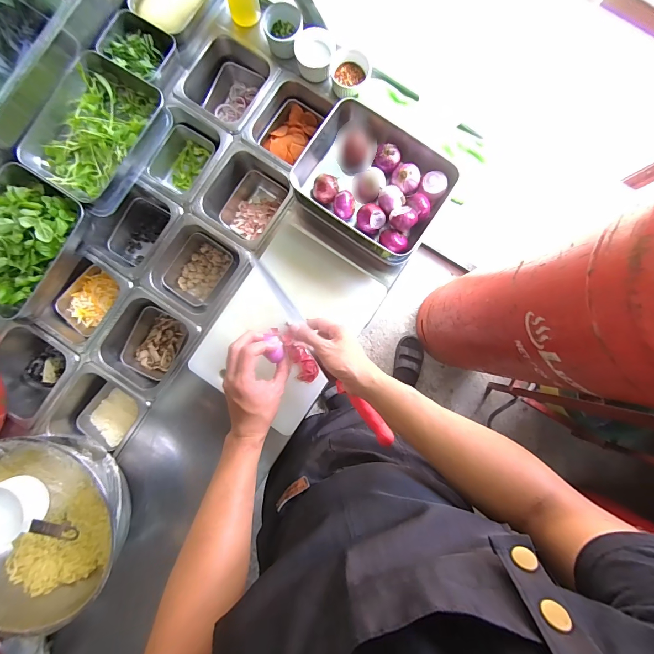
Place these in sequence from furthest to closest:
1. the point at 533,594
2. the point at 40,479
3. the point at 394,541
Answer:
the point at 40,479 > the point at 394,541 > the point at 533,594

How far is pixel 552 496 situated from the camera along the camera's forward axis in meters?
0.340

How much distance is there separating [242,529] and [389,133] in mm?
669

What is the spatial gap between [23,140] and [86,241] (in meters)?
0.210

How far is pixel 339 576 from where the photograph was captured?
0.245 meters

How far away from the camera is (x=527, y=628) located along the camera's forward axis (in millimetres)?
190

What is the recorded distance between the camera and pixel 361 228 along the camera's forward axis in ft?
1.889

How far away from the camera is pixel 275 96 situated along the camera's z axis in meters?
0.664

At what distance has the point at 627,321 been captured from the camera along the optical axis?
428 millimetres

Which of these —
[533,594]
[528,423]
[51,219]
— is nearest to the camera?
[533,594]

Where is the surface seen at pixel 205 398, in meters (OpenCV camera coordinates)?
(-0.243, 0.143, 0.653)

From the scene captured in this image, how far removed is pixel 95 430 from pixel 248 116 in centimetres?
74.5

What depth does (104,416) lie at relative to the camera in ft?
2.321

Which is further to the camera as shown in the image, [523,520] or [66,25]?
[66,25]

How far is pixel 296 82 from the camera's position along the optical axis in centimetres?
65.1

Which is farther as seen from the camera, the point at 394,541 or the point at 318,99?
the point at 318,99

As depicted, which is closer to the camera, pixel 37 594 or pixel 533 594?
pixel 533 594

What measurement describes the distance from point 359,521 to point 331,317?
1.214ft

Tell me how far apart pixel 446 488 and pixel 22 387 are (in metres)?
0.863

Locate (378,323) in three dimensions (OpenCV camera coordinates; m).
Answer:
(0.228, -0.016, 1.438)

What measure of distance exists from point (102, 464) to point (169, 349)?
0.813ft

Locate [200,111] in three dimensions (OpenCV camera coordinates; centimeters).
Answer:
(-25.7, -43.9, 66.2)

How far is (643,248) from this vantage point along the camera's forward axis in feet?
1.347
